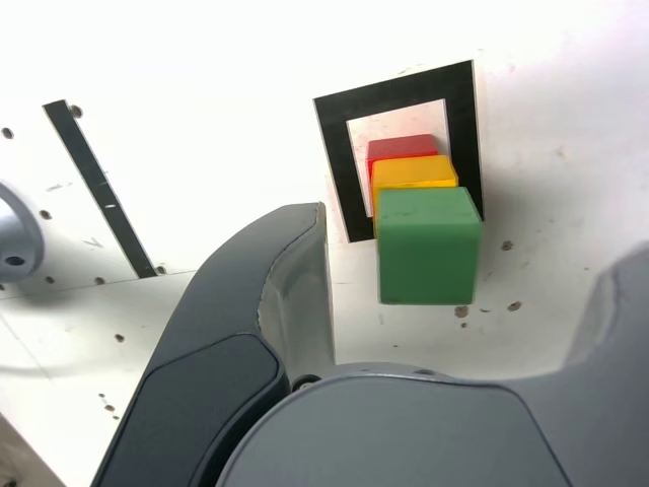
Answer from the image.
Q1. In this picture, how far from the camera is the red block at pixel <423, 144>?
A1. Estimated at 0.238 m.

